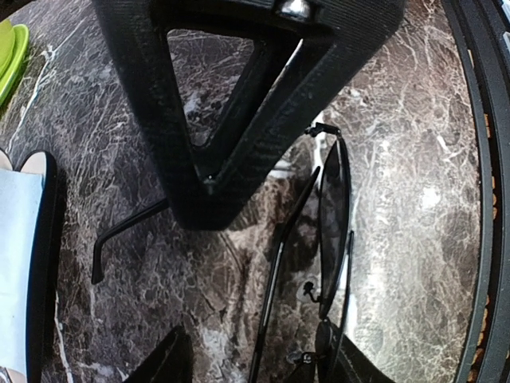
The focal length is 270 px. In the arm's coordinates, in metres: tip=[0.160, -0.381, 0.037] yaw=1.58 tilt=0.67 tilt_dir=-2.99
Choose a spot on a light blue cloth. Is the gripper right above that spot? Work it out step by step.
Light blue cloth: at (20, 187)
Spot straight below the gripper: (260, 323)
Gap right in the image ≈ -0.154 m
Gap up in the image ≈ 0.069 m
Image right, in the arm's axes = (cos(yaw), sin(yaw)) = (cos(1.58), sin(1.58)) = (-0.009, 1.000)
Image up, in the arm's axes = (-sin(yaw), cos(yaw)) = (-1.000, -0.009)
Move = gap right × image right + gap up × image up = -0.154 × (-0.009, 1.000) + 0.069 × (-1.000, -0.009) = (-0.068, -0.155) m
Goal = tip + move = (0.160, -0.381) + (-0.068, -0.155) = (0.092, -0.536) m
Distance to move = √((-0.068)² + (-0.155)²) = 0.169 m
Lined up (within 0.02 m)? 0.169 ≥ 0.02, so no
